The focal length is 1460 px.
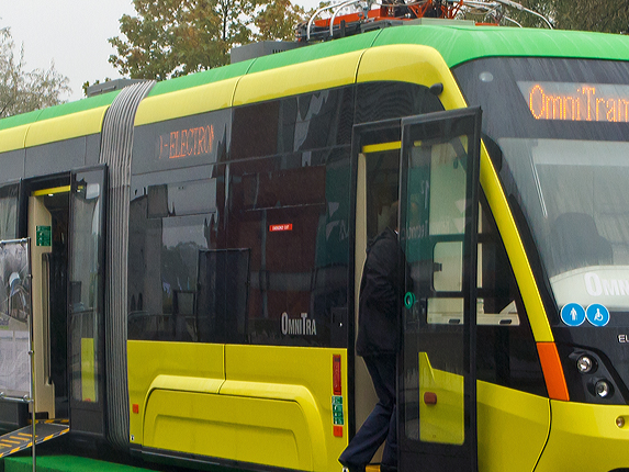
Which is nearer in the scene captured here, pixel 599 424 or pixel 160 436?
pixel 599 424

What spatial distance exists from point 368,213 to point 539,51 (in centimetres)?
156

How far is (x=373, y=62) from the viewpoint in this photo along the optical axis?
9.70 m

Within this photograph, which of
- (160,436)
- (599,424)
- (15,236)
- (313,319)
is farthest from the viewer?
(15,236)

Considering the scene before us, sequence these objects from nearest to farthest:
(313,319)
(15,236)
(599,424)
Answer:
(599,424) < (313,319) < (15,236)

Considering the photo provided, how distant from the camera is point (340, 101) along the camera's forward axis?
9970mm

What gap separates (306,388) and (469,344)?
72.7 inches

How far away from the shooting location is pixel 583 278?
820cm

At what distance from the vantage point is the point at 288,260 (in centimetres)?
1026

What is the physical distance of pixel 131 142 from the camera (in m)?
12.5

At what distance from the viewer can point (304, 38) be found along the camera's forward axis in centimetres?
1140

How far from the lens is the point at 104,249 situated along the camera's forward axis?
498 inches

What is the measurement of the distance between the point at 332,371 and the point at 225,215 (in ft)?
6.21

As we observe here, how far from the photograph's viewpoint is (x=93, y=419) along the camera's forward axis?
502 inches

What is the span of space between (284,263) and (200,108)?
1.95 m

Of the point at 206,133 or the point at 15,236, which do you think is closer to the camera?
the point at 206,133

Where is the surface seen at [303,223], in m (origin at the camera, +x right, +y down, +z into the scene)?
(-0.08, -0.09, 10.15)

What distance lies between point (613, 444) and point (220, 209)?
4.25m

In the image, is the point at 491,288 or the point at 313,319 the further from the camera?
the point at 313,319

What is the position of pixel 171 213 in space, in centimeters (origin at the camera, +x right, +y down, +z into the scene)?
(-115, -18, 1176)

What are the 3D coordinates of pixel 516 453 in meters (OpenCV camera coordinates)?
(1.14, 1.23, 8.20)

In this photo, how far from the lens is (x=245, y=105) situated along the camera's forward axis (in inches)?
435

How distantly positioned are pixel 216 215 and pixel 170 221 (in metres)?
0.73
